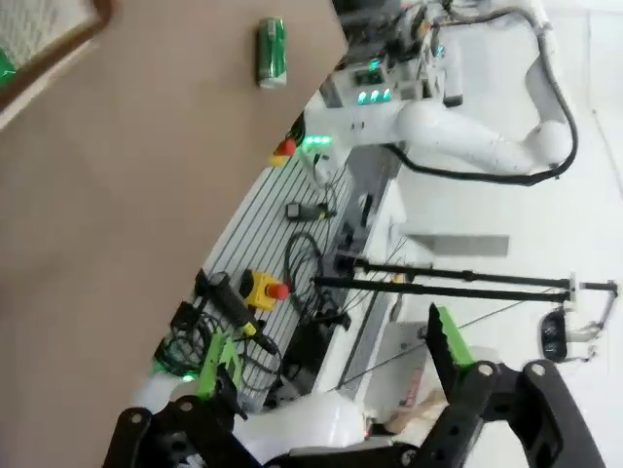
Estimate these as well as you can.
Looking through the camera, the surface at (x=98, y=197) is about 36.3cm away.
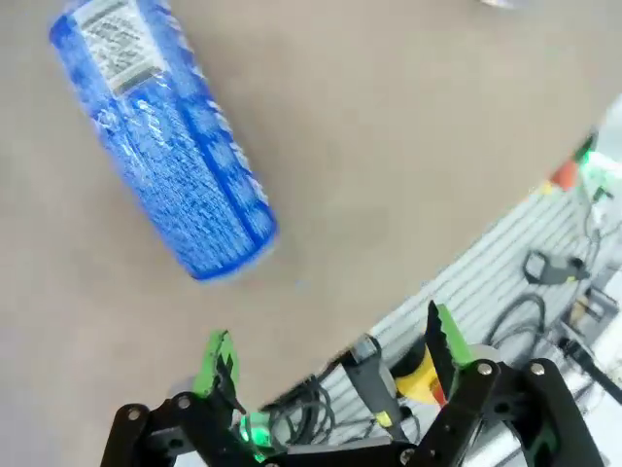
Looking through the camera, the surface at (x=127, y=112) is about 11.0cm away.
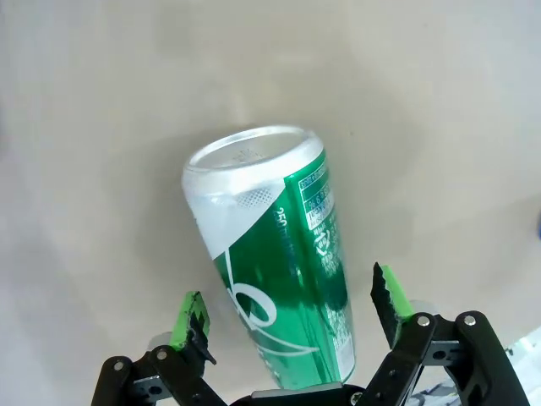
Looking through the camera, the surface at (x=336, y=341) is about 11.8cm away.
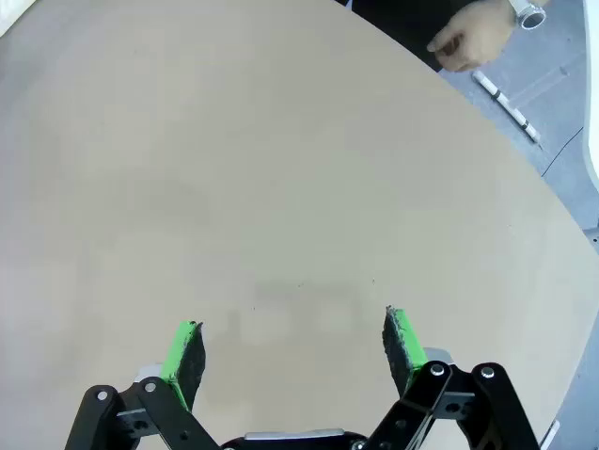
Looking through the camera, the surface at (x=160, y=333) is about 23.3cm away.
